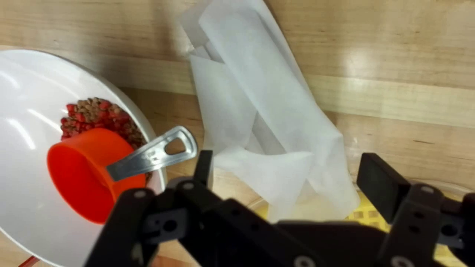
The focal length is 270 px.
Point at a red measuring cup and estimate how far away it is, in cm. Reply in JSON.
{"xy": [85, 174], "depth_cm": 24.1}
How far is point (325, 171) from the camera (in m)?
0.21
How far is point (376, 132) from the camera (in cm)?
20.8
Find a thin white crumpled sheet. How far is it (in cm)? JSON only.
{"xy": [274, 93], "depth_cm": 20.6}
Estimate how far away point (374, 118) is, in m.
0.20
